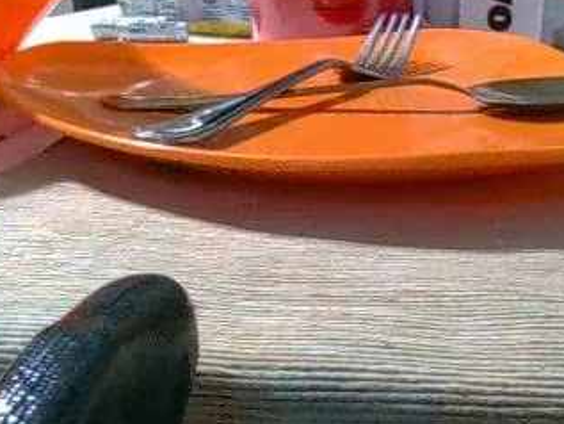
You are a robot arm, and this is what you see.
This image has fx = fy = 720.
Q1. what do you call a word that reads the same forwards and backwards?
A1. it's called a palindrome, like "level".

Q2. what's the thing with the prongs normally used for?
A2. picking up food to eat

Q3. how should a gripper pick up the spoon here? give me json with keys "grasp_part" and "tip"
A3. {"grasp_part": "handle", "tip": "the fork lies across it, so move the fork off first"}

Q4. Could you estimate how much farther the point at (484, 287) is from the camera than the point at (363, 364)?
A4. 22 mm.

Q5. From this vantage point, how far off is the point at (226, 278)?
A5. 138 mm.

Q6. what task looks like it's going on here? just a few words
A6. maybe picking up or sorting cutlery

